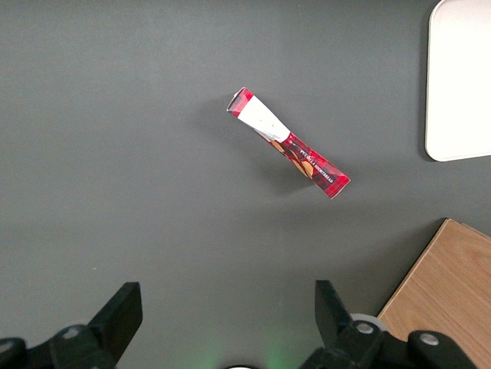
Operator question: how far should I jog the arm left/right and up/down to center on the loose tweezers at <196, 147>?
No loose tweezers visible.

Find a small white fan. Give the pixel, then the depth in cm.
Not found.

